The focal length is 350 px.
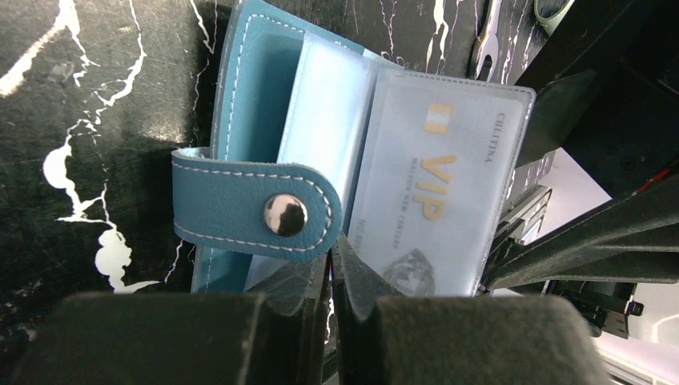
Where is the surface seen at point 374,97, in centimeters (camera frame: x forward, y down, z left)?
(14.1, -4.0, -1.7)

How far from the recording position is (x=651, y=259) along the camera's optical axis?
0.456 feet

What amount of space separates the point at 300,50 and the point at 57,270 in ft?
0.282

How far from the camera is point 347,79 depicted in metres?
0.120

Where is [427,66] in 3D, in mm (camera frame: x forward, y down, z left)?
(185, -70, -50)

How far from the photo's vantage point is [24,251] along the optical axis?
76mm

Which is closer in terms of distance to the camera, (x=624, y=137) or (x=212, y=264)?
(x=212, y=264)

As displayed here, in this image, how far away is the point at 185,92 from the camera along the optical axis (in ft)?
0.304

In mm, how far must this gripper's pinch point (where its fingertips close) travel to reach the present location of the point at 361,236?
15

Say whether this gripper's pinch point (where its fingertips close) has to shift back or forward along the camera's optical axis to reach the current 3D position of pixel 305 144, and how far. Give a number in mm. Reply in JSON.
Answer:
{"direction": "back", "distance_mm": 37}

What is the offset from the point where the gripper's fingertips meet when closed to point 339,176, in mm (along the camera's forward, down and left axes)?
(-10, -26, -5)

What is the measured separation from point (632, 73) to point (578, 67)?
0.028m

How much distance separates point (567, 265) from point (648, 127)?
0.064 m

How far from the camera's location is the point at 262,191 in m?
0.077

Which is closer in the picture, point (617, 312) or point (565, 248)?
point (565, 248)

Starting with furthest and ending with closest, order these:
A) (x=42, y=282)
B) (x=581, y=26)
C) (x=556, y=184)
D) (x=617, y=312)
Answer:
1. (x=556, y=184)
2. (x=617, y=312)
3. (x=581, y=26)
4. (x=42, y=282)

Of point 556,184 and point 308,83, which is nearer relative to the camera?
point 308,83

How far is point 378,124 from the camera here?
0.140 m

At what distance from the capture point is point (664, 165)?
0.135 m

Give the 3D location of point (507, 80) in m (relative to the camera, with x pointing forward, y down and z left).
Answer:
(0.293, -0.098, -0.149)

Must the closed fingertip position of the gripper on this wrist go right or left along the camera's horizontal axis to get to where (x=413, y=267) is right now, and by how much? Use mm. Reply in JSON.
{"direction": "right", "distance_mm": 36}

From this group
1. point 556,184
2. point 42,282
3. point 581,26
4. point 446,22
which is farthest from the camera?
point 556,184

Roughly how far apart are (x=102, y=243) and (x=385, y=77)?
111 millimetres

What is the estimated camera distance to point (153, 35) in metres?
0.083

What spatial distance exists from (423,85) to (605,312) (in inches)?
14.28

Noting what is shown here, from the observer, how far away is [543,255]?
0.408 ft

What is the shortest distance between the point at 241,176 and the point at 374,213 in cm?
8.0
